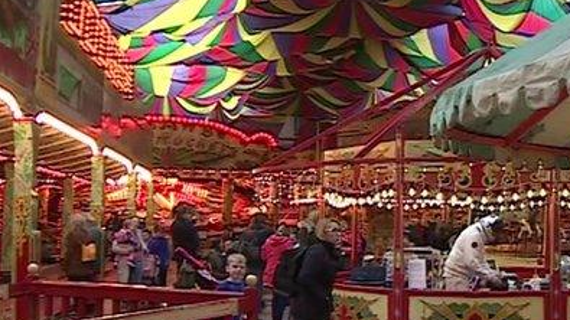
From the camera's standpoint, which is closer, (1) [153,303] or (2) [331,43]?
(1) [153,303]

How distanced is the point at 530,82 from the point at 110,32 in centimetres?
1076

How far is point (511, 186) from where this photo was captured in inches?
518

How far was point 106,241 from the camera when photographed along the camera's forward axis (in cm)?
1491

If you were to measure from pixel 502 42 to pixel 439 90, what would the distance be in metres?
1.39

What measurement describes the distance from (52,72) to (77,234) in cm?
219

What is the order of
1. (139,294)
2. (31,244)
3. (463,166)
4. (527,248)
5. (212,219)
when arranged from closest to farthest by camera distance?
(139,294) → (31,244) → (463,166) → (527,248) → (212,219)

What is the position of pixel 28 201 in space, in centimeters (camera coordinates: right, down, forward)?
(-296, 48, 1078)

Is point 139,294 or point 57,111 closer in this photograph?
point 139,294

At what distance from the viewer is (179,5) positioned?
10.7 meters

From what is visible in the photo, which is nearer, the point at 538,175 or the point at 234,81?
the point at 538,175

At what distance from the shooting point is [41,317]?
23.1 ft

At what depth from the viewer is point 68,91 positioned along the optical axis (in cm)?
1253

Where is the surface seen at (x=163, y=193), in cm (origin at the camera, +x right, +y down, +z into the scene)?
(-318, 91, 2426)

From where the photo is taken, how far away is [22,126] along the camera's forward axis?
1062 cm

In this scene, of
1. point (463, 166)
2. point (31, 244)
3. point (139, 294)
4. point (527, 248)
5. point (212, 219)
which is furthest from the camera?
point (212, 219)

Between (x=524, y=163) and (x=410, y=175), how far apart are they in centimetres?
1056

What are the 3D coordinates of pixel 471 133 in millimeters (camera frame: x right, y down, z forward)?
(1310, -188, 6132)

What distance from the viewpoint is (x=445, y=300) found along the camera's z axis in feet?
28.4

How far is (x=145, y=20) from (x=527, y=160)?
241 inches

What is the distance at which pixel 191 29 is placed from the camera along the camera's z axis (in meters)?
11.1

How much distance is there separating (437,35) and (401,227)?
6561 millimetres

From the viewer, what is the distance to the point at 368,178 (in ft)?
57.3
